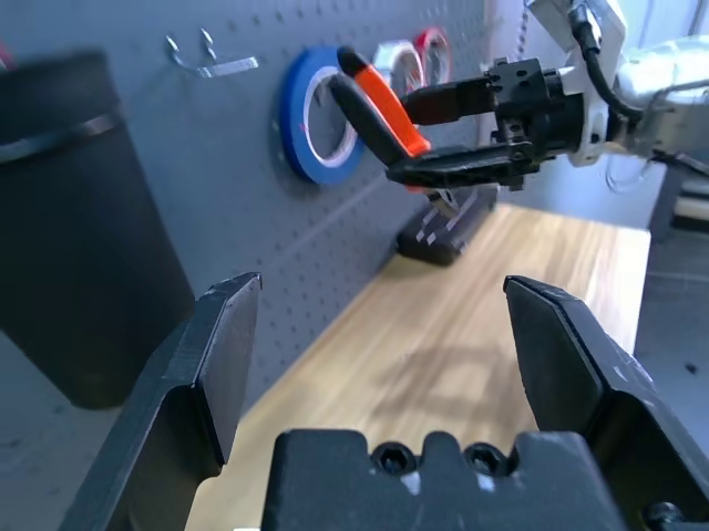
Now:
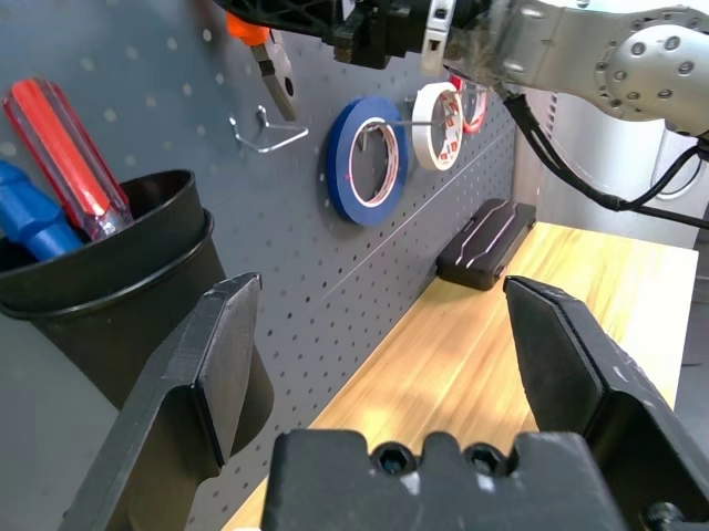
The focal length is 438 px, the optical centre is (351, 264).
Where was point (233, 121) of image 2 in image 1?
[170, 39]
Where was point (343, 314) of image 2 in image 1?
[298, 282]
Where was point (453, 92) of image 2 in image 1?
[416, 54]
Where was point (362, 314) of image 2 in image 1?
[319, 284]
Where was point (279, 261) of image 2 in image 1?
[227, 213]
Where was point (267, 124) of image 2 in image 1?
[211, 51]
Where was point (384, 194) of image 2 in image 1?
[343, 154]
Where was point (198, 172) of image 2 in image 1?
[131, 95]
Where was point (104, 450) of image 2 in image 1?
on the gripper
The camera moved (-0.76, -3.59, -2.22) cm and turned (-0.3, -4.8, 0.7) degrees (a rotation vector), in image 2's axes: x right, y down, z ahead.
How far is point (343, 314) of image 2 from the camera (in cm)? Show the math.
Match in image 1: (298, 282)
Lens distortion: small
With the camera's turn undone = (298, 282) rotated by (0.3, 4.8, -0.7) degrees = (335, 280)
Parallax in y = 280 - 314 = -34 px
Pixels from centre = 280 - 264 = 16 px
Depth = (focal length × move down - pixels from centre × move ahead) / parallax = (438 × (-3.59) - 16 × (-2.22)) / (-34) = (-1572.42 - (-35.52)) / (-34) = -1536.9 / (-34) = 45.2 cm
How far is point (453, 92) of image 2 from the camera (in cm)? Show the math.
Match in image 1: (416, 54)
Lens distortion: small
With the camera's turn undone = (416, 54) rotated by (0.3, 4.8, -0.7) degrees = (452, 47)
Parallax in y = 47 - 92 = -45 px
Pixels from centre = 47 - 264 = -217 px
Depth = (focal length × move down - pixels from centre × move ahead) / parallax = (438 × (-3.59) - (-217) × (-2.22)) / (-45) = (-1572.42 - 481.74) / (-45) = -2054.16 / (-45) = 45.6 cm
